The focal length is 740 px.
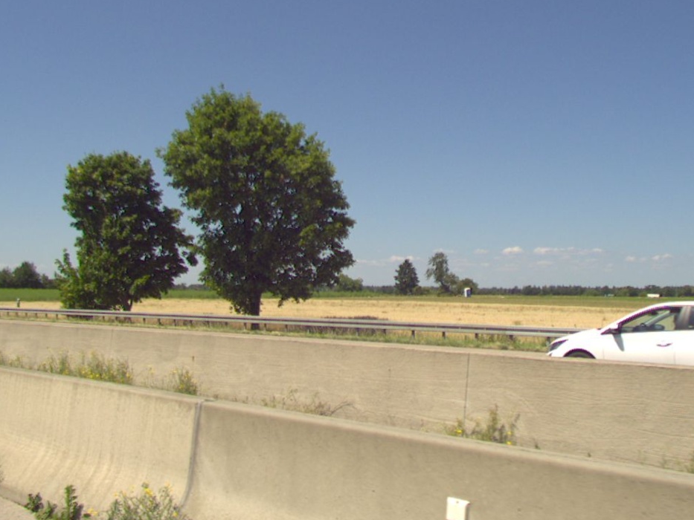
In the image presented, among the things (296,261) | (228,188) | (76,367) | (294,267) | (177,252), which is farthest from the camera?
(177,252)

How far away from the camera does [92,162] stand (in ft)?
149

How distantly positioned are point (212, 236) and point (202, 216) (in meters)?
2.99

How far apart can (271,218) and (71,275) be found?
18.8 meters

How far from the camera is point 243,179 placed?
39083mm

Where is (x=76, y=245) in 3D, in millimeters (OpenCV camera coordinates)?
(-17417, -928, 47762)

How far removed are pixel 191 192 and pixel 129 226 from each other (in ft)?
32.6

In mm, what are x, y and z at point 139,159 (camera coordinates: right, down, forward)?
(-12889, -6070, 46180)

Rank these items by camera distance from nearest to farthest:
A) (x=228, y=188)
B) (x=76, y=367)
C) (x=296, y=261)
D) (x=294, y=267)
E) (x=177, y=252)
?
(x=76, y=367)
(x=228, y=188)
(x=294, y=267)
(x=296, y=261)
(x=177, y=252)

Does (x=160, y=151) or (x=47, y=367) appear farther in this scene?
(x=160, y=151)

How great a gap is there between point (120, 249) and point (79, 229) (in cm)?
449

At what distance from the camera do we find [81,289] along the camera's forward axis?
49.2 meters

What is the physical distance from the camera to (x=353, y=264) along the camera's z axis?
133ft

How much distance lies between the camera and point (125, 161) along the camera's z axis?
45388mm

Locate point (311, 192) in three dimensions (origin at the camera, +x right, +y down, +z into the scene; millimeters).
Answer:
(-1855, -3321, 37517)

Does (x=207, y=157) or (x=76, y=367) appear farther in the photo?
(x=207, y=157)

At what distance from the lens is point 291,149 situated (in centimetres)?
3679

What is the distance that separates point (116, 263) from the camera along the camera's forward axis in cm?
4505

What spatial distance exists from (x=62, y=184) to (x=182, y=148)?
13.0 m

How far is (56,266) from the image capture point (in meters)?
49.7

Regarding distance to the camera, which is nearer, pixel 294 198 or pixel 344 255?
pixel 294 198

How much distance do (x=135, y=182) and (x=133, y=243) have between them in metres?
3.75

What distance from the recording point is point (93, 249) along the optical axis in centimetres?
4605
